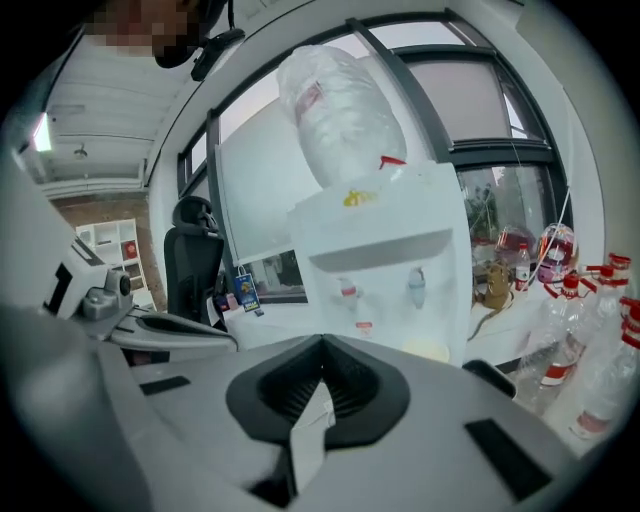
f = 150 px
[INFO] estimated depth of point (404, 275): 25.2cm
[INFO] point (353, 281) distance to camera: 29.2cm
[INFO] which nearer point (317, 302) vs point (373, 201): point (373, 201)
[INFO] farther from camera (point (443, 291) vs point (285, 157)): point (285, 157)
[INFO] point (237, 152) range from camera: 105.9cm
